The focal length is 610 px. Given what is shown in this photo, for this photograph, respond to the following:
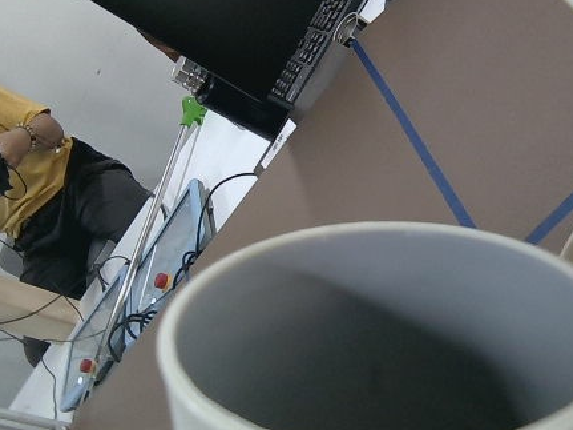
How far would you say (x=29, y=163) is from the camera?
6.404 ft

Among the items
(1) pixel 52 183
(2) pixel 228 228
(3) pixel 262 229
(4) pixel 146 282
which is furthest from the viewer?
(1) pixel 52 183

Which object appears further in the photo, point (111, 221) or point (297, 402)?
point (111, 221)

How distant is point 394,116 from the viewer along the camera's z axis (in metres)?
0.594

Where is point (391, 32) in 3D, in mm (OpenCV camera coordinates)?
(115, -201, 666)

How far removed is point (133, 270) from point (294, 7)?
2.468 feet

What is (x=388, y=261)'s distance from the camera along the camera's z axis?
15.2 cm

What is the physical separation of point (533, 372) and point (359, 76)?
578mm

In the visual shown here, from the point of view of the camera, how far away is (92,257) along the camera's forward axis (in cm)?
202.6

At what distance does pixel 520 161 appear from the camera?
1.402ft

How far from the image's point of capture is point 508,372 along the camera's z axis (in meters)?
0.147

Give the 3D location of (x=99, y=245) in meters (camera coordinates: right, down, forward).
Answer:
(-0.592, 0.096, 2.011)

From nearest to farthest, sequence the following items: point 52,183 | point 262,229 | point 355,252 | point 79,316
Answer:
1. point 355,252
2. point 262,229
3. point 79,316
4. point 52,183

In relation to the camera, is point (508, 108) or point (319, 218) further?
point (319, 218)

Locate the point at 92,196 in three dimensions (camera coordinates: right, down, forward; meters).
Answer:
(-0.579, -0.056, 1.900)

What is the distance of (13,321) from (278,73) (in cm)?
122.8

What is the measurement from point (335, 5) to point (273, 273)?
3.096ft

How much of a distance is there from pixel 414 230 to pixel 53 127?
200.0 centimetres

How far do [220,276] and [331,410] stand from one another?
0.054 m

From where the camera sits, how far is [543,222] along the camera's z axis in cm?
38.9

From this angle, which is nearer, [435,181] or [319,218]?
[435,181]

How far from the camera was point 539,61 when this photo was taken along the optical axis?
1.482 feet

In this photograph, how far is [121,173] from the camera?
6.479ft
